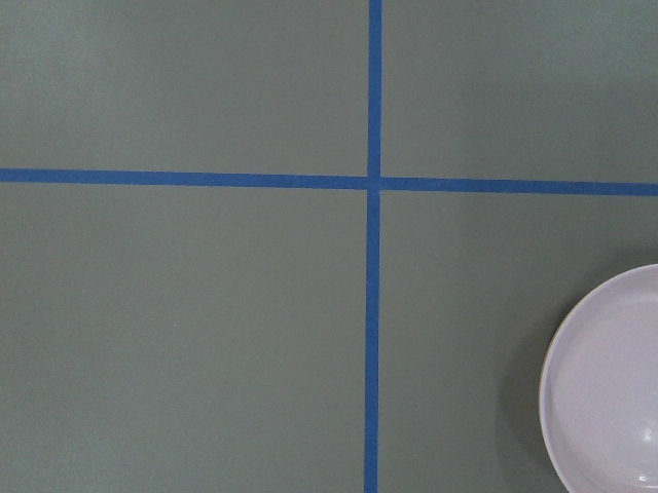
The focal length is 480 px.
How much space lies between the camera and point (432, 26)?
374mm

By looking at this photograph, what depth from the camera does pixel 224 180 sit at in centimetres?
36.5

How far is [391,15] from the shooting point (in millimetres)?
374

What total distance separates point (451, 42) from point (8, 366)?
419 mm

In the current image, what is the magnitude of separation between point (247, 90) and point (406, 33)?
0.13 meters

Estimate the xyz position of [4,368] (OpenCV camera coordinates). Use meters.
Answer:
(-0.243, 0.090, 0.355)

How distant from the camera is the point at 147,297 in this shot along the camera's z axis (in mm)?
360

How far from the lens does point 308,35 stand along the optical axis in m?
0.37

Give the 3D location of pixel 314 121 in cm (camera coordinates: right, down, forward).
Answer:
(-1.2, -9.8, 36.9)

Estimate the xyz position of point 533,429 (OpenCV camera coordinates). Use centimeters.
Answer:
(15.5, 13.8, 36.3)

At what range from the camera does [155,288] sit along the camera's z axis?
0.36 meters

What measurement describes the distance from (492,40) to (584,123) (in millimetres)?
97

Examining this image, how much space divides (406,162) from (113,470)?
1.051 feet

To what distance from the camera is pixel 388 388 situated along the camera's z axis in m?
0.36

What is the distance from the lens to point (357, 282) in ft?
1.20

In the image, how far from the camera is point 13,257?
359 mm

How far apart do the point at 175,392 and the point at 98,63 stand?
0.26 m

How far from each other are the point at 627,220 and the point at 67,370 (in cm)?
44.3
